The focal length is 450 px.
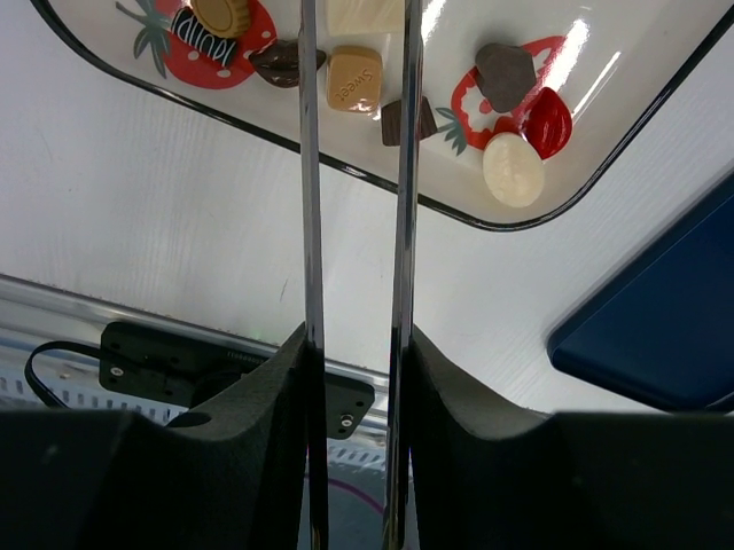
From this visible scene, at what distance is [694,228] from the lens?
256 millimetres

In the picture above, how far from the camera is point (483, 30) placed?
193 millimetres

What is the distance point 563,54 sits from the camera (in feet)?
0.653

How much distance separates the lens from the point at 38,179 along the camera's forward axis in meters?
0.238

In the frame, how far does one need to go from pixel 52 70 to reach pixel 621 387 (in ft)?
1.370

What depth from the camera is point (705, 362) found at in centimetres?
33.9

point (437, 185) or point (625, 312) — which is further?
point (625, 312)

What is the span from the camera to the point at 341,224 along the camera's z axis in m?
0.257

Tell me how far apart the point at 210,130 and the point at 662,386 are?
37.9 cm

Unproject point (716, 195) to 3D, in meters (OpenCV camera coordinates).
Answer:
(0.191, -0.045, 0.244)

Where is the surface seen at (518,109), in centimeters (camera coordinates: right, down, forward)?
(7.2, -8.0, 21.2)

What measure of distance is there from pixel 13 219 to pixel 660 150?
14.01 inches

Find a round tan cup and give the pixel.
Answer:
(220,14)

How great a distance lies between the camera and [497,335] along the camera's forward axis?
318mm

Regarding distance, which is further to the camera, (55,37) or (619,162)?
(619,162)

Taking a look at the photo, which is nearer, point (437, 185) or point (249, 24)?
point (249, 24)

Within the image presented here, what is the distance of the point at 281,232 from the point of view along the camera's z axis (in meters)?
0.260

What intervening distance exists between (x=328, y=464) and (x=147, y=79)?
351 mm
